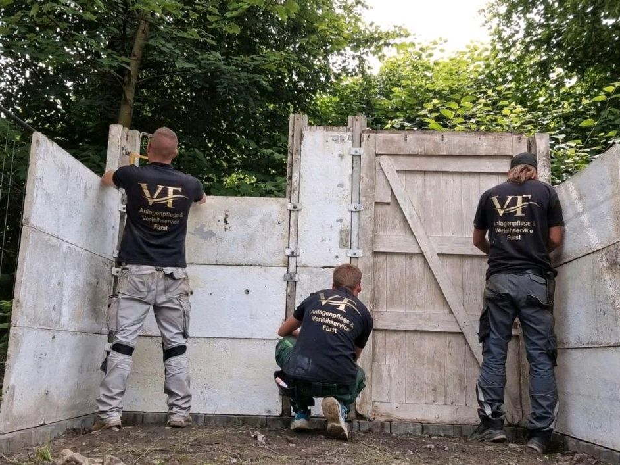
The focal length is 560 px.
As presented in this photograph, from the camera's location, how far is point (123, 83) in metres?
7.16

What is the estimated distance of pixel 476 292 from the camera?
445 cm

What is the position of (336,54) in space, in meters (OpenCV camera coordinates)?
(0.46, -3.08, 9.77)

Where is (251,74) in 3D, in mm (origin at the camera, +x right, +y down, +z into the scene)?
(-769, -2073, 7409)

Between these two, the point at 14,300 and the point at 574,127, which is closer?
the point at 14,300

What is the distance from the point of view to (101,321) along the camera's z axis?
4270mm

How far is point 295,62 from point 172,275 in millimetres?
4847

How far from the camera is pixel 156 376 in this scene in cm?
437

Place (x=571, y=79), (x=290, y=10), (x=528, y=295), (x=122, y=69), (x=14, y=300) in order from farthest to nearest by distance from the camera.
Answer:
1. (x=571, y=79)
2. (x=122, y=69)
3. (x=290, y=10)
4. (x=528, y=295)
5. (x=14, y=300)

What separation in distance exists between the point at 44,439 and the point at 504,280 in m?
3.12

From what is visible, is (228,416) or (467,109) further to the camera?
(467,109)

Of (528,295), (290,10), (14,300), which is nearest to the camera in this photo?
(14,300)

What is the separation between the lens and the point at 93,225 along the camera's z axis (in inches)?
162

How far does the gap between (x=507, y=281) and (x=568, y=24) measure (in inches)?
273

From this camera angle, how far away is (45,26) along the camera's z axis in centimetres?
666

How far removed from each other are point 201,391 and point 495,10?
11.2 m

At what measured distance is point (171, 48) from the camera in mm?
6954

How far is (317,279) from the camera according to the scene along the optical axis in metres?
4.45

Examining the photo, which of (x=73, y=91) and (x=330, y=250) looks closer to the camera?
(x=330, y=250)

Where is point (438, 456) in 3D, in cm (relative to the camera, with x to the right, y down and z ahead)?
(80, 139, 351)

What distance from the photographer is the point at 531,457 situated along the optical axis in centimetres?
350

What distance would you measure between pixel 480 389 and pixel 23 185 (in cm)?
452

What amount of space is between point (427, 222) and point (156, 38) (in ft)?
14.5
